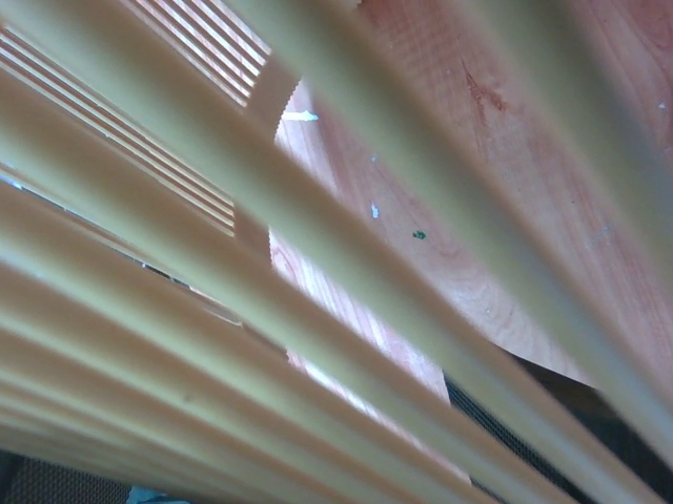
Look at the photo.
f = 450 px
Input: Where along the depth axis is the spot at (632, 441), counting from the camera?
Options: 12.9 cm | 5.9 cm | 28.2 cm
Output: 5.9 cm
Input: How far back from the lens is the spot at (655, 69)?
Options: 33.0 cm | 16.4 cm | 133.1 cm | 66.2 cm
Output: 16.4 cm
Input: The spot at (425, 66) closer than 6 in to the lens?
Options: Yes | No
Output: No
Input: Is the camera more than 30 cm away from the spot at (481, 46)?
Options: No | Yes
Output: No
